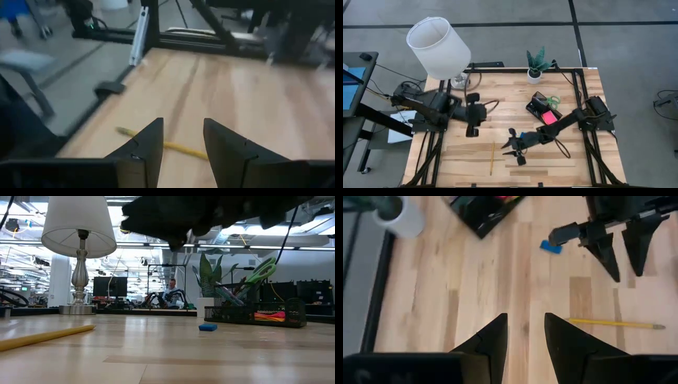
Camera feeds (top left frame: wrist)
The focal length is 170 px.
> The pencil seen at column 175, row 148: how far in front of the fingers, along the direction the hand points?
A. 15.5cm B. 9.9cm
B
